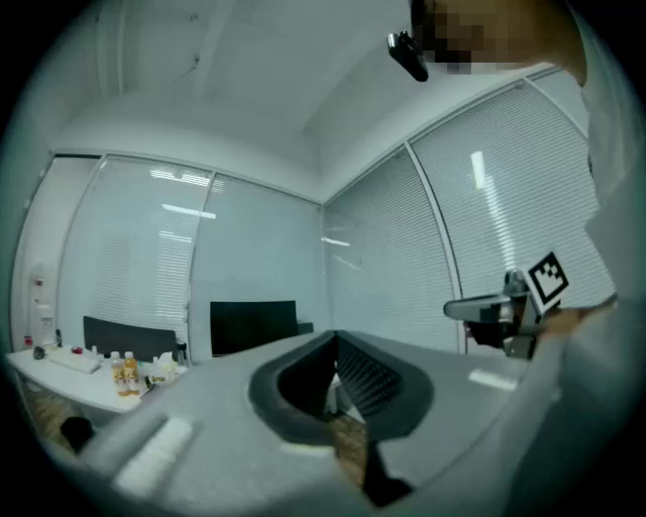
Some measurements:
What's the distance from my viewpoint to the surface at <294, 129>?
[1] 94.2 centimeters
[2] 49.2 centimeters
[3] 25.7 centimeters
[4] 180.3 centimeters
[4] 180.3 centimeters

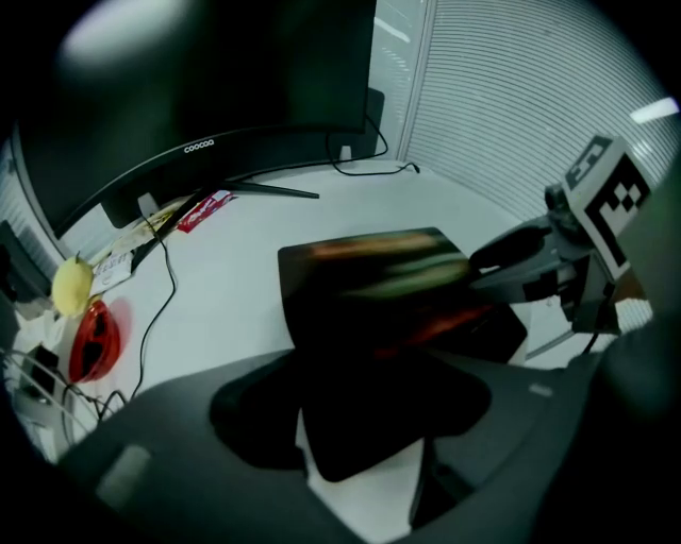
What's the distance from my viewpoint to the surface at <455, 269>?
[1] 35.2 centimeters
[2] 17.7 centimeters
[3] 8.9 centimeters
[2] 17.7 centimeters

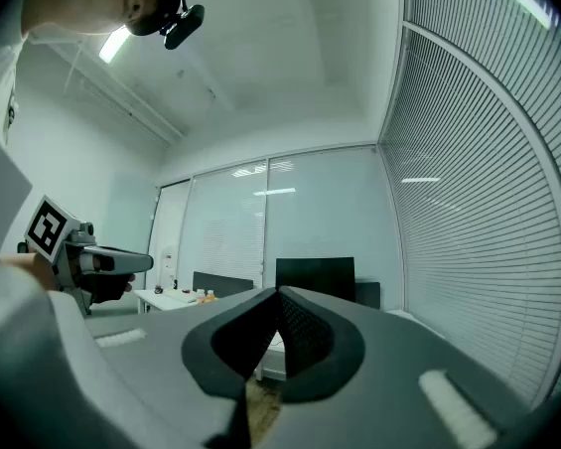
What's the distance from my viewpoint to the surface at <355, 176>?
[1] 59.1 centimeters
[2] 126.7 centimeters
[2] 126.7 centimeters

